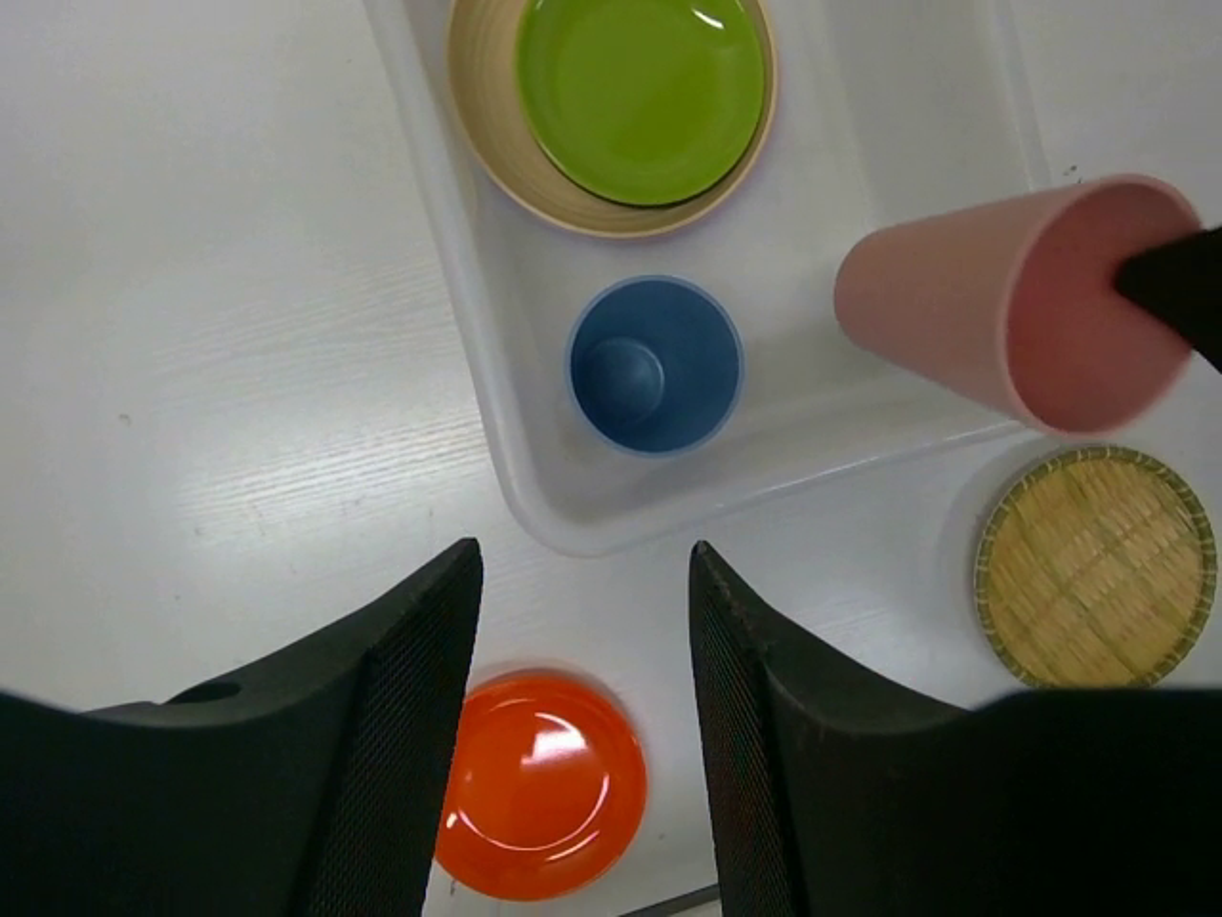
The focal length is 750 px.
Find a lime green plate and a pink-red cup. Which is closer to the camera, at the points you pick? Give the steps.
Lime green plate: pixel (642, 90), depth ≈ 45.0 cm
Pink-red cup: pixel (990, 300), depth ≈ 24.7 cm
Depths: 24.7 < 45.0
Closer: pink-red cup
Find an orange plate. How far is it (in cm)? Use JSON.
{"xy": [548, 784], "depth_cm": 49.7}
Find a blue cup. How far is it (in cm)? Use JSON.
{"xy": [655, 348], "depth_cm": 47.7}
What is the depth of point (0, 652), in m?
0.46
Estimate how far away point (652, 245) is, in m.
0.48
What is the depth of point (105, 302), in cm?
45.6
